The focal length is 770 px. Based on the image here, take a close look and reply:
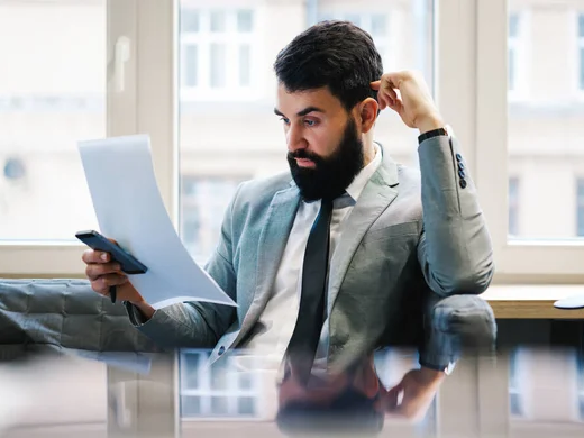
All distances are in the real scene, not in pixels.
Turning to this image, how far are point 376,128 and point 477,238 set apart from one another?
1.07m

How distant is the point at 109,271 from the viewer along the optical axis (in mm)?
1319

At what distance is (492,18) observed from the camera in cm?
238

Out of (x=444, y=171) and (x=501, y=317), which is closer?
(x=444, y=171)

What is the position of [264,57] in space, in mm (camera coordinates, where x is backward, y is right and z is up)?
(-2524, -90, 526)

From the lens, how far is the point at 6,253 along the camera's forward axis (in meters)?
2.41

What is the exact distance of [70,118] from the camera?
249 cm

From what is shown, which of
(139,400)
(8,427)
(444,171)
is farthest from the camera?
(444,171)

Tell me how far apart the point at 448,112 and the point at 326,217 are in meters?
0.91

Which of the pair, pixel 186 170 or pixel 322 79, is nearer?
pixel 322 79

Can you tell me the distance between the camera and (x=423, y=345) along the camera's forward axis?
4.69 feet

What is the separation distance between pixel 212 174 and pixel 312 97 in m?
0.97

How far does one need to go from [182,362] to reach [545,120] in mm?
1879

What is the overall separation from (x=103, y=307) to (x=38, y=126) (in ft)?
2.60

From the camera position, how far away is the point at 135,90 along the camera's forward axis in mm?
2407

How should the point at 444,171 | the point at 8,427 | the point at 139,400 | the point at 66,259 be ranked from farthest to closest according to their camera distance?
the point at 66,259, the point at 444,171, the point at 139,400, the point at 8,427

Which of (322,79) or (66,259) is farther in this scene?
(66,259)

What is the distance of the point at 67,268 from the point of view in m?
2.39

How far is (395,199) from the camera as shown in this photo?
5.47 feet

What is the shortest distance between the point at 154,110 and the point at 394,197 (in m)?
1.03

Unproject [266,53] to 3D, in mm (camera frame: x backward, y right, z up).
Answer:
(-2522, -82, 541)

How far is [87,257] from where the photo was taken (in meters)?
1.31

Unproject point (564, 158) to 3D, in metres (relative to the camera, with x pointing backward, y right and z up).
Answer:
(-2.49, 0.88, 0.19)
